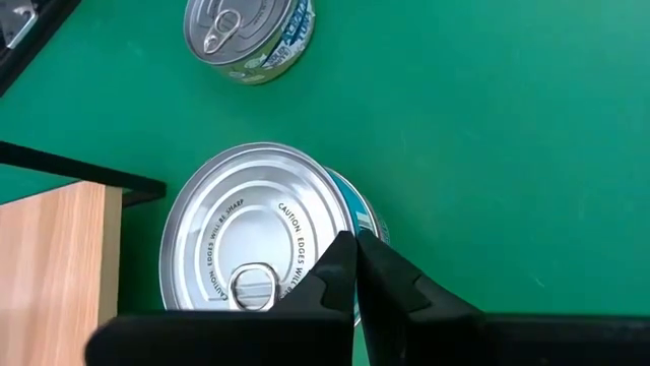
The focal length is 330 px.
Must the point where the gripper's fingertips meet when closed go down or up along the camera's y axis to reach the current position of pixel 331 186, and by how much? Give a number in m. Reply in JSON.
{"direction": "up", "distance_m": 0.019}

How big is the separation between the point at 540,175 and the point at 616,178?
2.9 cm

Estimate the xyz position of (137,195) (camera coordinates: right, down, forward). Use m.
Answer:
(-0.139, 0.007, 0.240)

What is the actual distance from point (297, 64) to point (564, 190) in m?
0.17

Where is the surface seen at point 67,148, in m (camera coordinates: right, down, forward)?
(-0.242, -0.035, 0.302)

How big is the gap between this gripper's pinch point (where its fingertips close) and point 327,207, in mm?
16

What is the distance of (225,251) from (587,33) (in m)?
0.19

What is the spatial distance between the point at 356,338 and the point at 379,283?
111mm

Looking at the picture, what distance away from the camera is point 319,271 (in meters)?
0.07

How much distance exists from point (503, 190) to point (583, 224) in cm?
3.5

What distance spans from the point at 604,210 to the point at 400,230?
89mm

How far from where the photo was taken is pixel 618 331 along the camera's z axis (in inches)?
1.38

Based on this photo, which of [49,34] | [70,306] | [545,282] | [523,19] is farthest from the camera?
[49,34]

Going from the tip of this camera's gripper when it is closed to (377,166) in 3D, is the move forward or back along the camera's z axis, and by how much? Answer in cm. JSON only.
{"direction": "forward", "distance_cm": 7.5}

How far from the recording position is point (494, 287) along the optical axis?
153 mm

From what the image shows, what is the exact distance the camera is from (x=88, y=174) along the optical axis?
0.652 feet

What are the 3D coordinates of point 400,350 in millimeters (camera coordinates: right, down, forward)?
(14, 33, 65)

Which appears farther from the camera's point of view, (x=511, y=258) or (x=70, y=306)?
(x=70, y=306)

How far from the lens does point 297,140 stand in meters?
0.21

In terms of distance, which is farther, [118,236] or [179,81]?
[179,81]

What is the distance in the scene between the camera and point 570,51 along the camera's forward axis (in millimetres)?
158

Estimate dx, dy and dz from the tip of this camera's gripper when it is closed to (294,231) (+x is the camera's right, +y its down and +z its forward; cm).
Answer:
(-2.2, -0.3, 0.7)

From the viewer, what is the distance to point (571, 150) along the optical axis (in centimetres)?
15.0

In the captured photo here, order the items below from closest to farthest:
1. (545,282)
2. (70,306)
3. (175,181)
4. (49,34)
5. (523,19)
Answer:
(545,282)
(523,19)
(70,306)
(175,181)
(49,34)

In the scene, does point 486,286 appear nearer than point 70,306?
Yes

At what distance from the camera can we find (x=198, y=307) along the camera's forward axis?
12.3 centimetres

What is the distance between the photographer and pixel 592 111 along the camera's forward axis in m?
0.15
